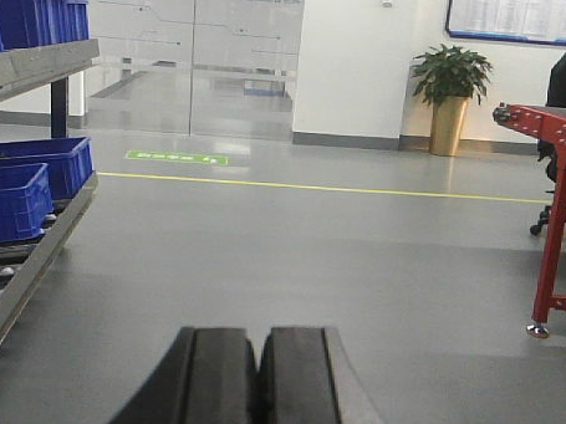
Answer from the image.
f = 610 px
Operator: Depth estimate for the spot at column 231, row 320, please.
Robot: 215.2 cm
